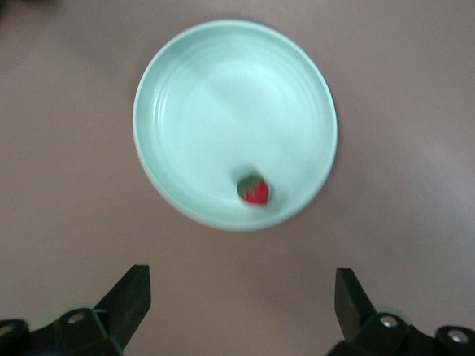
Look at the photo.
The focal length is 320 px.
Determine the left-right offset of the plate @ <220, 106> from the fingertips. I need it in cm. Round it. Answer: My estimate is 3cm left.
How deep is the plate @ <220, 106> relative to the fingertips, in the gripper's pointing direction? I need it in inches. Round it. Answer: The plate @ <220, 106>: 6in.
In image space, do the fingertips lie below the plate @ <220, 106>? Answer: Yes.
